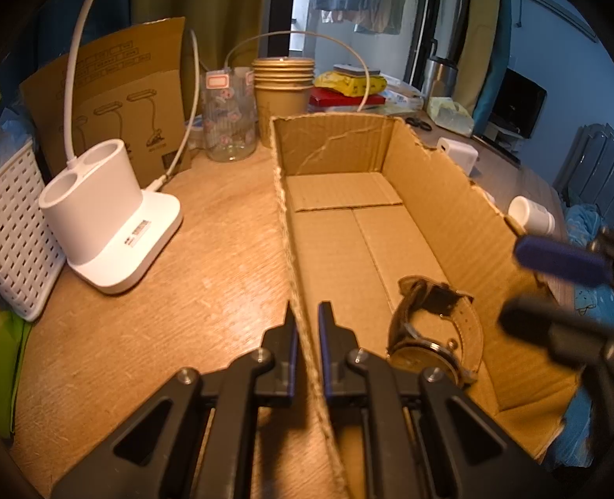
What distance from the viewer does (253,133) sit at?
0.25m

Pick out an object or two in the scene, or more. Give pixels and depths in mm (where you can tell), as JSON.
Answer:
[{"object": "white basket", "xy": [18, 239]}, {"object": "wooden table", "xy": [214, 247], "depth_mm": 169}, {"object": "glass jar", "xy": [229, 113]}, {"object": "watch", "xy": [437, 329], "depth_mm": 131}, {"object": "cardboard box", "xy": [437, 215], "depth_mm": 167}, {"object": "brown printed carton", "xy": [112, 102]}]

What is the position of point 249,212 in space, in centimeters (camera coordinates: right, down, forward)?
(-4.9, -3.1, 19.7)

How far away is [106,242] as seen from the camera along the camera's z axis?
0.461 ft

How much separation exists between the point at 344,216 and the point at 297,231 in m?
0.04

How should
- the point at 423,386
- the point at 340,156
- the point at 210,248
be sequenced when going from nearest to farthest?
1. the point at 423,386
2. the point at 210,248
3. the point at 340,156

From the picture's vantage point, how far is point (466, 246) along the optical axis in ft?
0.46

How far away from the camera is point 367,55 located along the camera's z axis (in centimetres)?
174.1

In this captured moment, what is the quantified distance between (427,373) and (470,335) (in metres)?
0.08

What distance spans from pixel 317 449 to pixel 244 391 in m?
0.07

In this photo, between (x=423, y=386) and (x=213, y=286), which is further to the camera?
(x=213, y=286)

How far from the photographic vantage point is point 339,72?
35.0 cm

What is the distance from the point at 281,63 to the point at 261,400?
270 millimetres

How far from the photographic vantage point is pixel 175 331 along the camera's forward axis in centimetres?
12.3

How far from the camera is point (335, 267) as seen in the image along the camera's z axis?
0.16 metres

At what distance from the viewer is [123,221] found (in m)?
0.16

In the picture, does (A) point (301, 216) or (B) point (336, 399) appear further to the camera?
(A) point (301, 216)

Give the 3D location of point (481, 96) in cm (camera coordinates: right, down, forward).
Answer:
(80.3, -70.1, 70.5)
